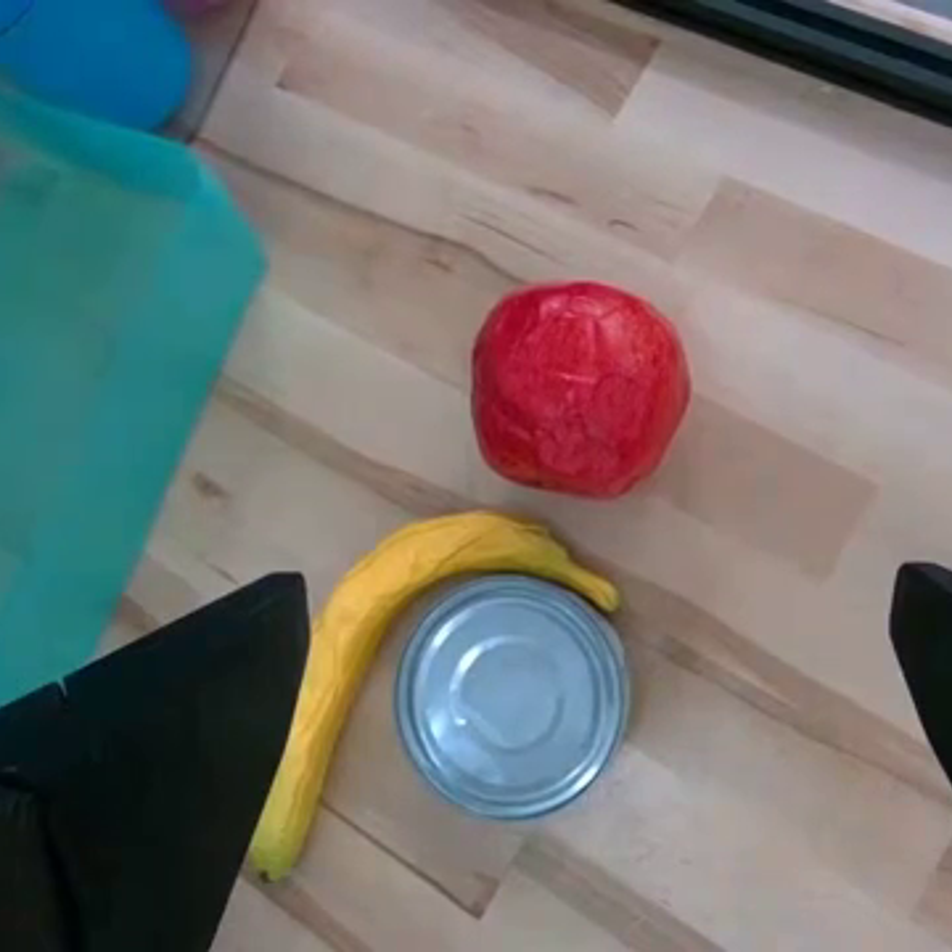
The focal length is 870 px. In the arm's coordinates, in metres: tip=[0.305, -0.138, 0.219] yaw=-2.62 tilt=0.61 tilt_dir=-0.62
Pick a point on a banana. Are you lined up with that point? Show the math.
Banana: at (458, 543)
Where the gripper would land if lowered straight down: (734, 637)
Gap right in the image ≈ -0.097 m
Gap up in the image ≈ 0.034 m
Image right, in the arm's axes = (cos(yaw), sin(yaw)) = (cos(-2.62), sin(-2.62)) = (-0.867, -0.498)
Image up, in the arm's axes = (-sin(yaw), cos(yaw)) = (0.498, -0.867)
Move = gap right × image right + gap up × image up = -0.097 × (-0.867, -0.498) + 0.034 × (0.498, -0.867) = (0.101, 0.019) m
New position = tip + move = (0.305, -0.138) + (0.101, 0.019) = (0.406, -0.119) m
Distance to move = √(0.101² + 0.019²) = 0.103 m
Lined up (within 0.02 m)? 0.103 ≥ 0.02, so no
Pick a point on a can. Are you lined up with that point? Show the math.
Can: at (511, 665)
Where the gripper would land if lowered straight down: (734, 637)
Gap right in the image ≈ -0.078 m
Gap up in the image ≈ -0.011 m
Image right, in the arm's axes = (cos(yaw), sin(yaw)) = (cos(-2.62), sin(-2.62)) = (-0.867, -0.498)
Image up, in the arm's axes = (-sin(yaw), cos(yaw)) = (0.498, -0.867)
Move = gap right × image right + gap up × image up = -0.078 × (-0.867, -0.498) + (-0.011) × (0.498, -0.867) = (0.062, 0.048) m
New position = tip + move = (0.305, -0.138) + (0.062, 0.048) = (0.367, -0.090) m
Distance to move = √(0.062² + 0.048²) = 0.078 m
Lined up (within 0.02 m)? 0.078 ≥ 0.02, so no
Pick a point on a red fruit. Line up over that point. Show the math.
Red fruit: at (583, 379)
Where the gripper would land if lowered straight down: (734, 637)
Gap right in the image ≈ -0.039 m
Gap up in the image ≈ 0.080 m
Image right, in the arm's axes = (cos(yaw), sin(yaw)) = (cos(-2.62), sin(-2.62)) = (-0.867, -0.498)
Image up, in the arm's axes = (-sin(yaw), cos(yaw)) = (0.498, -0.867)
Move = gap right × image right + gap up × image up = -0.039 × (-0.867, -0.498) + 0.080 × (0.498, -0.867) = (0.074, -0.050) m
New position = tip + move = (0.305, -0.138) + (0.074, -0.050) = (0.379, -0.188) m
Distance to move = √(0.074² + (-0.050)²) = 0.089 m
Lined up to begin with (within 0.02 m)? 0.089 ≥ 0.02, so no
